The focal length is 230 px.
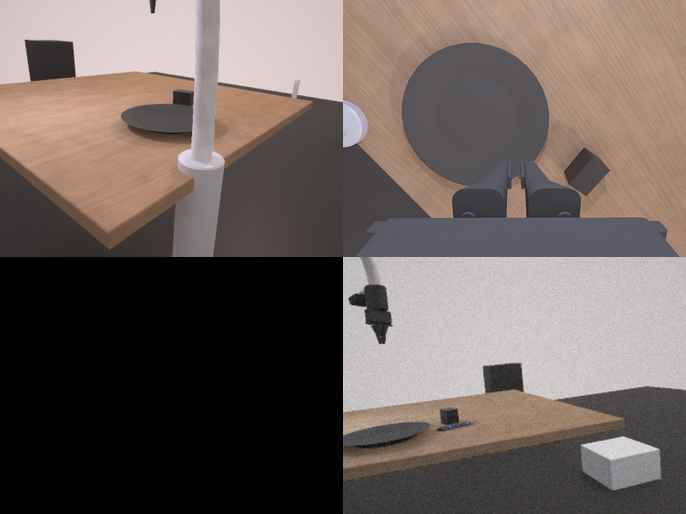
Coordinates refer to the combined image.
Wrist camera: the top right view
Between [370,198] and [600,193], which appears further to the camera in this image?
[370,198]

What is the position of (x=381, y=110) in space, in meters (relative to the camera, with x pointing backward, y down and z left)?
(-0.442, -0.034, 0.256)

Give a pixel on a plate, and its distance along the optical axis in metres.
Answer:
[474, 111], 0.435 metres

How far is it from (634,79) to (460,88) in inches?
12.42

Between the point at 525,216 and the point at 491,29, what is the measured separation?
15.11 inches

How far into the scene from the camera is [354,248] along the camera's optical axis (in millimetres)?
1430

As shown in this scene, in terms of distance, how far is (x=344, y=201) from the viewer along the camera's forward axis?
1338 mm

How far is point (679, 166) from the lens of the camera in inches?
18.07

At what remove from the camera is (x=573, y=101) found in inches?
16.88

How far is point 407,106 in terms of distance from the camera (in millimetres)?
417

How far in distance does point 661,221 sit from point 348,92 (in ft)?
2.258

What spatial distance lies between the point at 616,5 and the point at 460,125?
342 mm

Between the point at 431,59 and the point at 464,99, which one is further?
the point at 464,99

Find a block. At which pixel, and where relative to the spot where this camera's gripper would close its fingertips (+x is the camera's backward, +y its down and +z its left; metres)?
[586,172], offset (-0.265, 0.054, -0.126)

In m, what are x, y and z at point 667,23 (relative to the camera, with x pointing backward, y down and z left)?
(-0.388, -0.178, -0.258)

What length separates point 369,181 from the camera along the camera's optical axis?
129.8cm

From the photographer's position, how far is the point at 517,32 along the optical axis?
1.307ft

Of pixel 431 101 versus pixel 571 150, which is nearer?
pixel 431 101

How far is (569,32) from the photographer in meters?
0.396
